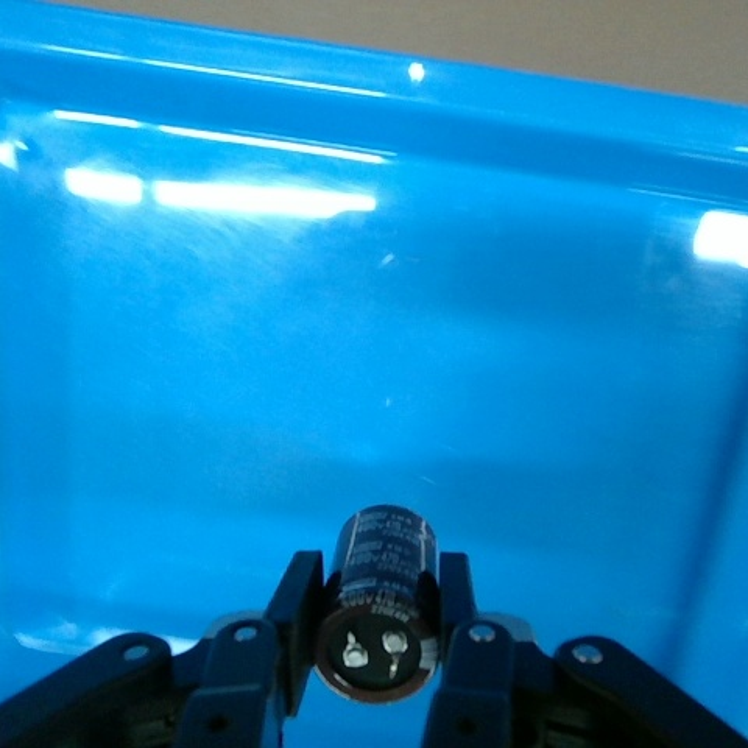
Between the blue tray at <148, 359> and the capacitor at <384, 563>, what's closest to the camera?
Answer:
capacitor
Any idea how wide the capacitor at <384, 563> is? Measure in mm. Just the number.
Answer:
23
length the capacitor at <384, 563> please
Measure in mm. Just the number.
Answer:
50
